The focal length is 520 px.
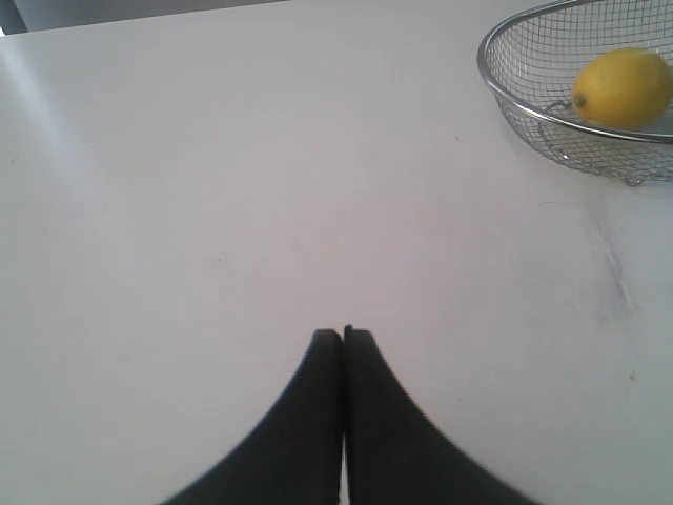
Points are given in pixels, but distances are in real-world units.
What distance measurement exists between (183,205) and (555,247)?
0.820ft

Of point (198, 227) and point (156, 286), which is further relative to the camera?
point (198, 227)

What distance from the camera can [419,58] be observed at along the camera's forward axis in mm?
519

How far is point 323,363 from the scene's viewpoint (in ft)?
0.32

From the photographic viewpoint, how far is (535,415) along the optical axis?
23.5cm

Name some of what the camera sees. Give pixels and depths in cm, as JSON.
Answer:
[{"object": "lemon", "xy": [623, 87], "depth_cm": 34.5}, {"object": "basket", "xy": [494, 87], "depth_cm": 34.0}]

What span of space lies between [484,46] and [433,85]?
90mm

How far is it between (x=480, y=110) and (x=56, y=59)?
0.47 metres

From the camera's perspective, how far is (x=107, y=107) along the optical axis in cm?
49.4

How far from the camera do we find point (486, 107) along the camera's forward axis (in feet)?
1.44

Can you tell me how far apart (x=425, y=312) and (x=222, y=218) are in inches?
6.19

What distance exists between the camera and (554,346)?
0.26 meters

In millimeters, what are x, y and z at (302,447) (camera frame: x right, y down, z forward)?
(-5, 30, 72)

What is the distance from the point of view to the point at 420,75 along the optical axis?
492 millimetres

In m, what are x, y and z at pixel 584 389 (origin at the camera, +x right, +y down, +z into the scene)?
(0.116, 0.075, 0.243)

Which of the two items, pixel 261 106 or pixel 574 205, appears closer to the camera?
pixel 574 205

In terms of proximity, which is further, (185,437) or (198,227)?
(198,227)

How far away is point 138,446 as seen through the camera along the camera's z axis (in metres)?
0.24
